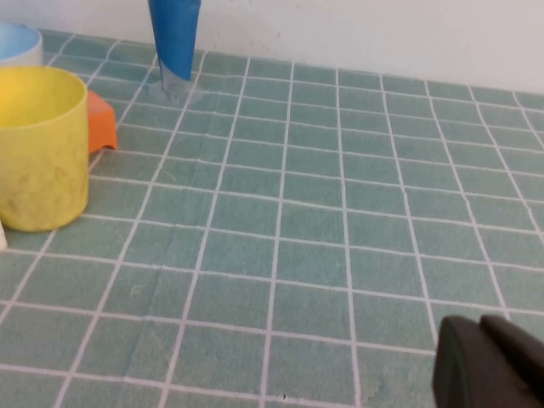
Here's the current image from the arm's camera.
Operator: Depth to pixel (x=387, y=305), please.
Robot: 325 mm
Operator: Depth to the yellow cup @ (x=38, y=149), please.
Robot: 295 mm
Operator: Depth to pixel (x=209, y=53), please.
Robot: 563 mm
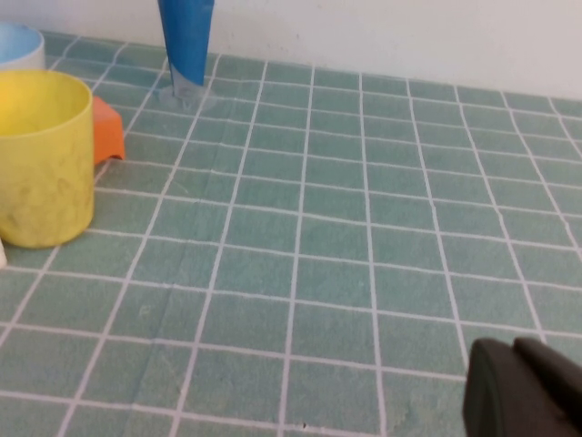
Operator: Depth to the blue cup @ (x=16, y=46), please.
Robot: 384 mm
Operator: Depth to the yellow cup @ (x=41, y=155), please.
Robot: 293 mm
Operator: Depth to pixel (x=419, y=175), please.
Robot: 443 mm
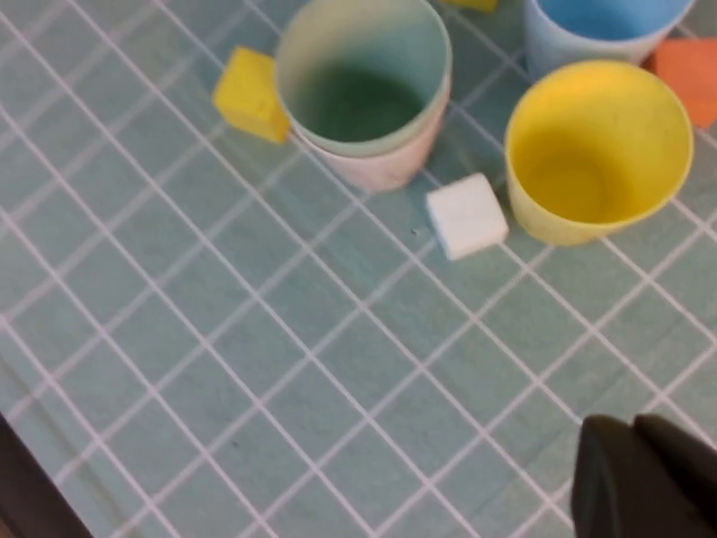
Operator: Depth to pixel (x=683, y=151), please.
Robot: 311 mm
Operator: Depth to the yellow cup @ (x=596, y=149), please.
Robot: 372 mm
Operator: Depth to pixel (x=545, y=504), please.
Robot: 367 mm
